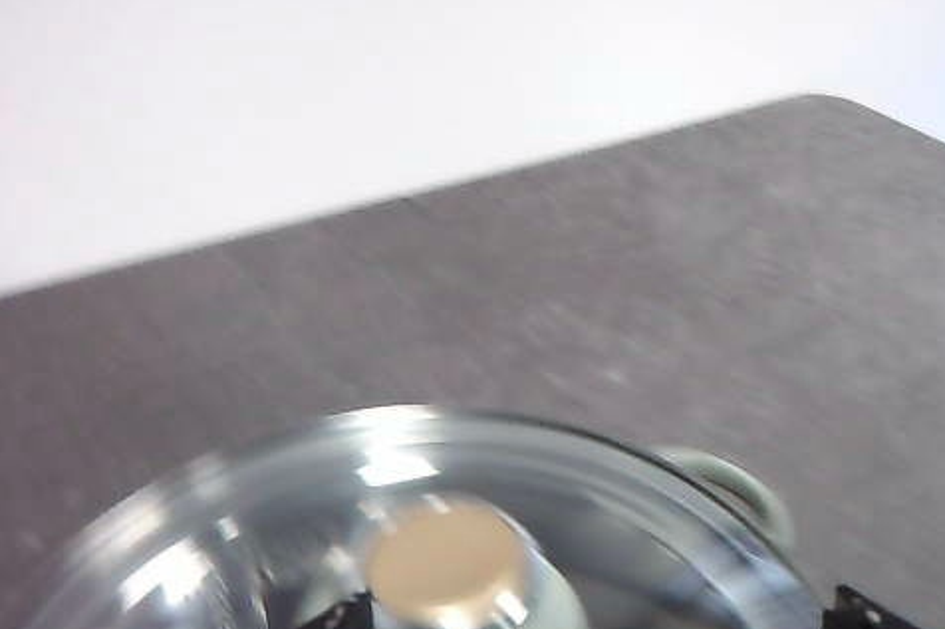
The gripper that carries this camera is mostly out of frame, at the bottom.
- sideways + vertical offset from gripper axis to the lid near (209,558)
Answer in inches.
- Left 5 in and down 3 in
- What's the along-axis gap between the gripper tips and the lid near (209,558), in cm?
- 15 cm
